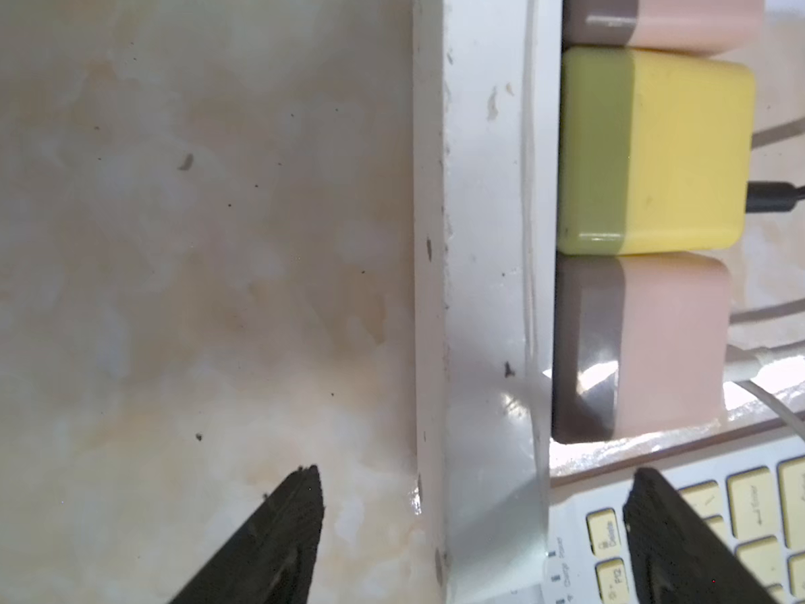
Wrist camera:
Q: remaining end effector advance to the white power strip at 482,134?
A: 24 mm more.
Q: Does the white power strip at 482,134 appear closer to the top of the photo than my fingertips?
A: Yes.
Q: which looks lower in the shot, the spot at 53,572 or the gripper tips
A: In the shot, the spot at 53,572 appears lower than the gripper tips.
